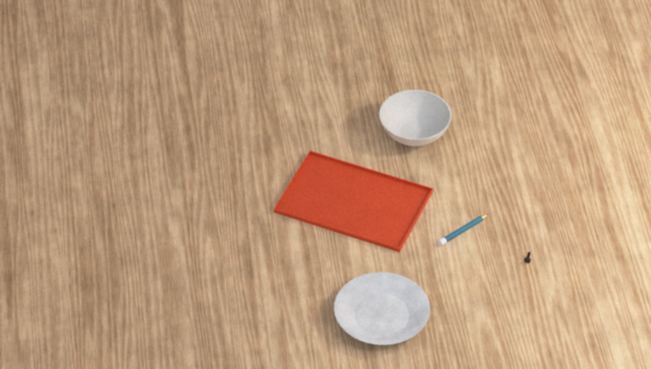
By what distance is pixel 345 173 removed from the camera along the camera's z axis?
466.8 cm

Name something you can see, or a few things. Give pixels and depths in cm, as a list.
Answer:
- marker (461, 230): 453.5 cm
- tray (354, 201): 460.8 cm

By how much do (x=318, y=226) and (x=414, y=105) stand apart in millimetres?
427

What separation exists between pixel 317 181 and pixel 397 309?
0.418 meters

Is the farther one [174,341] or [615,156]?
[615,156]

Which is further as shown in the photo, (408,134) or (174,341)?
(408,134)

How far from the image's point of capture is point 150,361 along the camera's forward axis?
4286 millimetres

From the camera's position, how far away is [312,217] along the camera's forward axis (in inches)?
180.02

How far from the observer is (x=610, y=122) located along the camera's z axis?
4791 millimetres

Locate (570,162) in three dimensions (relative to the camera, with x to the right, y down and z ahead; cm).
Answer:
(55.9, -5.0, 469.9)

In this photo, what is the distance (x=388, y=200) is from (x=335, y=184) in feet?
0.416

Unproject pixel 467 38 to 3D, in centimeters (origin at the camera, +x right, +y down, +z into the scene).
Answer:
(34.3, -35.4, 499.5)

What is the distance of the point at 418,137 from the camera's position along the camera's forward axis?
4.748 meters

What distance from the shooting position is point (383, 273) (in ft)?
14.526

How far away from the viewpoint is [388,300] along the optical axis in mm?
4400

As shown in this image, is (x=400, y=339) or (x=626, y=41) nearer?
(x=400, y=339)

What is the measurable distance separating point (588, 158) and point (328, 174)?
595mm

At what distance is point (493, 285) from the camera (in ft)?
14.558
